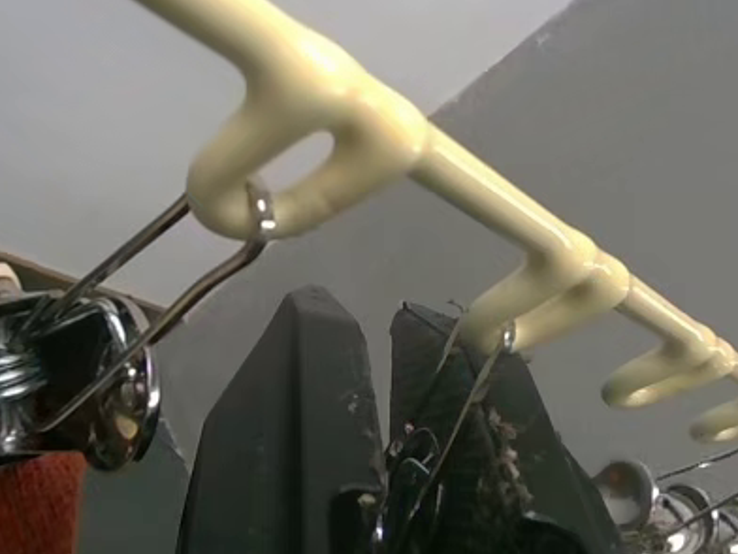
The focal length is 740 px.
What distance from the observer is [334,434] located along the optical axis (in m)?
0.067

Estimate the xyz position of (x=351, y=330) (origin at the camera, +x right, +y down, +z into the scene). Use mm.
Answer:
(-2, 6, 84)

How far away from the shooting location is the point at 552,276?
87mm

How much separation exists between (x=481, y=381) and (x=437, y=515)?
1.4 cm

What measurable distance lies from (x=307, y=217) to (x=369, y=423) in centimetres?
2.2

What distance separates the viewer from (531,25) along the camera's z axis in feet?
3.034

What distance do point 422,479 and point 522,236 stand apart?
0.029 metres

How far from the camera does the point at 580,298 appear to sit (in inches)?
3.68

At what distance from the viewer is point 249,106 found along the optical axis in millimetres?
69

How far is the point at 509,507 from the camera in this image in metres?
0.065

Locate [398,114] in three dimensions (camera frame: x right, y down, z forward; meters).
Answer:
(0.003, -0.016, 0.072)

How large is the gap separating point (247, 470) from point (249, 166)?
0.094 feet

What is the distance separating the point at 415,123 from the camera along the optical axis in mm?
73

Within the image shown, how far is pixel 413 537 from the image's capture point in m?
0.072
